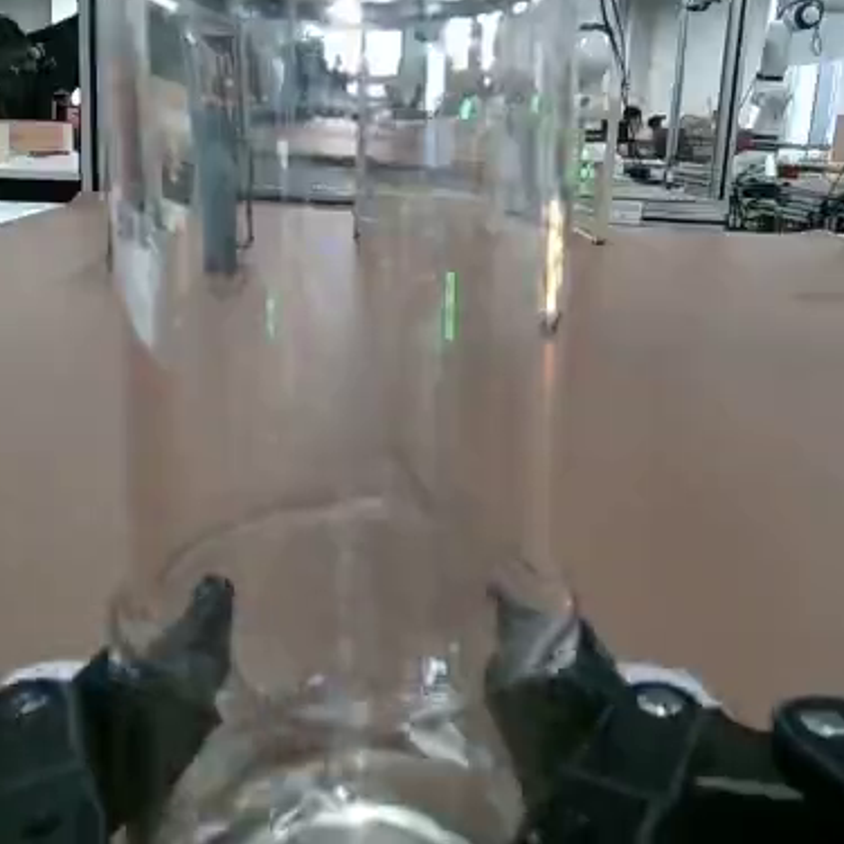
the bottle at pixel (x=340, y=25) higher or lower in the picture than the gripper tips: Higher.
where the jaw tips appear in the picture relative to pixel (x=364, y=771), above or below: Above.
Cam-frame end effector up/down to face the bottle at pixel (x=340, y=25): Up.
